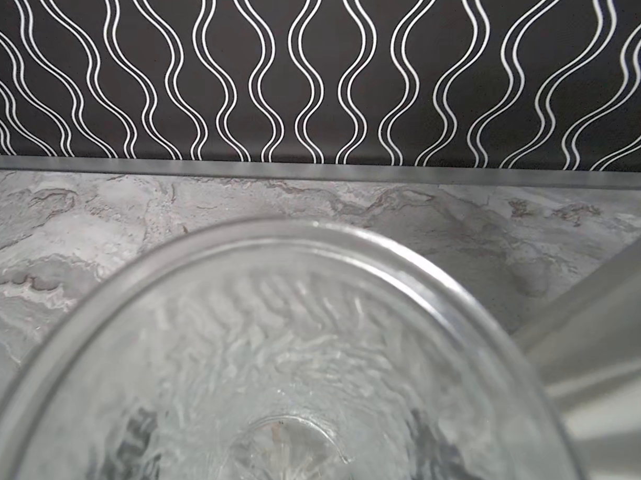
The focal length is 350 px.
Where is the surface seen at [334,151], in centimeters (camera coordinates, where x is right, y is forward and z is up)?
(1.2, 37.4, 8.8)

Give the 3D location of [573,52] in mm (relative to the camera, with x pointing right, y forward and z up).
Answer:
(191, 283, 133)

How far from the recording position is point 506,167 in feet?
1.23

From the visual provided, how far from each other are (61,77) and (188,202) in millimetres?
172

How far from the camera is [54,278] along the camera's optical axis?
0.29 metres

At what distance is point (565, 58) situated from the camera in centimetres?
28.7

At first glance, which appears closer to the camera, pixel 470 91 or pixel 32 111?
pixel 470 91

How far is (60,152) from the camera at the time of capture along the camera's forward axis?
1.317 ft

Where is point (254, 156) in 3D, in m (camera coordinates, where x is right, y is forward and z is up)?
(-0.075, 0.386, 0.087)

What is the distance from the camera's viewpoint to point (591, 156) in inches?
14.09

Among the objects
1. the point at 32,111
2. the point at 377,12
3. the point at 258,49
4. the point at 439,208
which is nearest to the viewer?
the point at 377,12

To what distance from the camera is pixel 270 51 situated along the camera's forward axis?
0.30 meters

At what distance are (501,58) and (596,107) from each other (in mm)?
99

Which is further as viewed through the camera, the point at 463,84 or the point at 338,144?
the point at 338,144

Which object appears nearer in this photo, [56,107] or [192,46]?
[192,46]

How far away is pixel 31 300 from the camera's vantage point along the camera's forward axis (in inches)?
11.18

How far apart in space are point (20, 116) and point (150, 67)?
0.611ft

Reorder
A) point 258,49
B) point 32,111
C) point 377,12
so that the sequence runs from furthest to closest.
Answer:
point 32,111 → point 258,49 → point 377,12

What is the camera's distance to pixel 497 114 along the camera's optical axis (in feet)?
1.08

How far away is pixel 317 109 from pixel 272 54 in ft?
0.21

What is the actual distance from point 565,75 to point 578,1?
0.05 meters

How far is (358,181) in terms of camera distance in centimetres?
34.9

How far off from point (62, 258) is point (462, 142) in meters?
0.39
